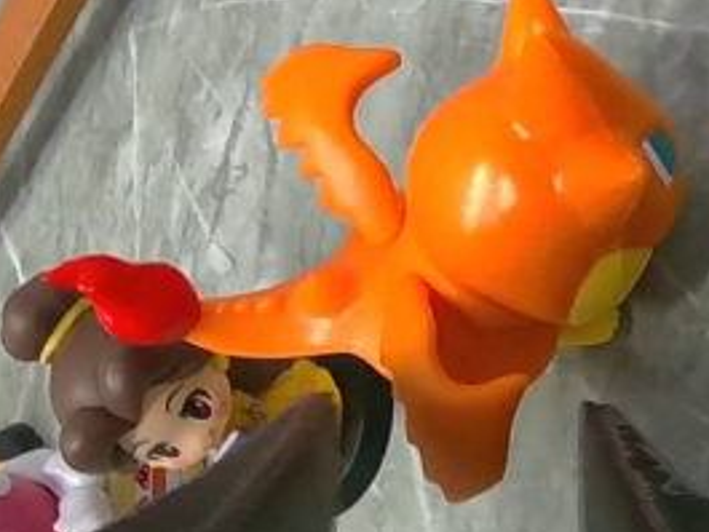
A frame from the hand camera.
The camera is 6 in above the tabletop.
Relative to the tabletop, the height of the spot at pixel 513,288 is 1 in.
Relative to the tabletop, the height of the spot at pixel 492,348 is 1 in.
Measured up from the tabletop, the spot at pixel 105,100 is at 0 in.
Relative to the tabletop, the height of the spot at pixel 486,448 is 1 in.
